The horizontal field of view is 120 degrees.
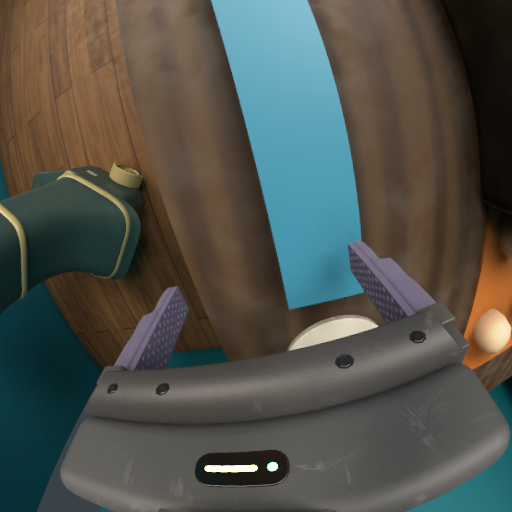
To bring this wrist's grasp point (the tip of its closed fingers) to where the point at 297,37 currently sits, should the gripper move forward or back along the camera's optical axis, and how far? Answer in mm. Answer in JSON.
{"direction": "back", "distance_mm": 46}

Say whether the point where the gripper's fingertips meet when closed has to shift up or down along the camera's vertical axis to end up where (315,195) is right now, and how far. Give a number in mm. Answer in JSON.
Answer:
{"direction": "up", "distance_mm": 53}

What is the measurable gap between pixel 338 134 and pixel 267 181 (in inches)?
2.12

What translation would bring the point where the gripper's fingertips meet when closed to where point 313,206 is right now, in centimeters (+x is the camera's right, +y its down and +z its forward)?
(3.2, -4.6, -0.1)

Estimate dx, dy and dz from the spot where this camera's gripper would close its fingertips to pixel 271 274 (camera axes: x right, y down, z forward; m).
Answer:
(0.008, 0.000, 0.047)

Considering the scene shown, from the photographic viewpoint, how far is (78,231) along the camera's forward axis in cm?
63.3

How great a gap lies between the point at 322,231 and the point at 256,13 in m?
0.15

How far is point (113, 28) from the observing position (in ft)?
2.08

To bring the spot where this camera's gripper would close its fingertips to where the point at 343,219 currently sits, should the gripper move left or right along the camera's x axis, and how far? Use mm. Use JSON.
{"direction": "right", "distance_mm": 53}

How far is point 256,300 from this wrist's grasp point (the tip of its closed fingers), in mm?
62

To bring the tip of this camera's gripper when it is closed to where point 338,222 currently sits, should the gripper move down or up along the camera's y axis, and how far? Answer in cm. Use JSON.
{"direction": "up", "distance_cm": 3.7}

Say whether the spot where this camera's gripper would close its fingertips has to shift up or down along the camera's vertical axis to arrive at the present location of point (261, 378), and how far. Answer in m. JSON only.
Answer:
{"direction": "down", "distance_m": 0.016}

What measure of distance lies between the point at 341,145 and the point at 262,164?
0.05m

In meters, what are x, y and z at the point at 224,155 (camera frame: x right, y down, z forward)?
(-0.022, -0.071, 0.161)

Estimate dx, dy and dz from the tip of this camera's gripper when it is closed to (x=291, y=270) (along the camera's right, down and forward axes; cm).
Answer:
(2.0, -0.5, 1.7)

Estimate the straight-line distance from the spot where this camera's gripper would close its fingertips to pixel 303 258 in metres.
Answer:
0.03

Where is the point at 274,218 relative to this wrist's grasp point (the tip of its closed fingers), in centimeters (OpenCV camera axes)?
(0.7, -3.9, 0.2)

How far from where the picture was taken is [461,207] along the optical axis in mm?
169

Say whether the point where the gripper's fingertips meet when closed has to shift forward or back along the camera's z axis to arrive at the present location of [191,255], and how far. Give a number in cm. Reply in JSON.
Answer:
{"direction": "forward", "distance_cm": 4.1}

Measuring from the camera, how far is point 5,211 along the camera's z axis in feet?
1.25
